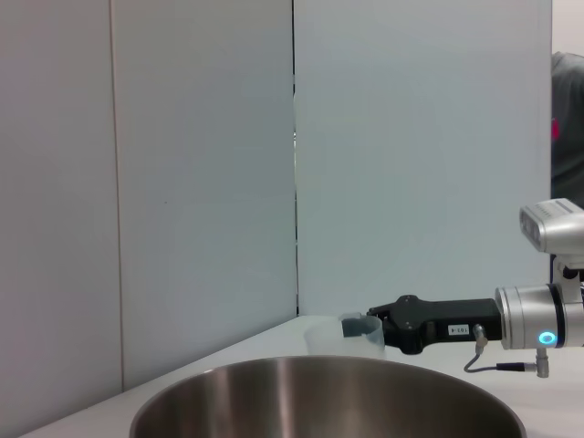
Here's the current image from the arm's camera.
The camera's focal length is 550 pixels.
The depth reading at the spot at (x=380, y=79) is 88.2 cm.
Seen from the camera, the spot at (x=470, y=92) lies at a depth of 81.5 cm.
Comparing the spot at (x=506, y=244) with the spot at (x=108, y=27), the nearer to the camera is the spot at (x=108, y=27).
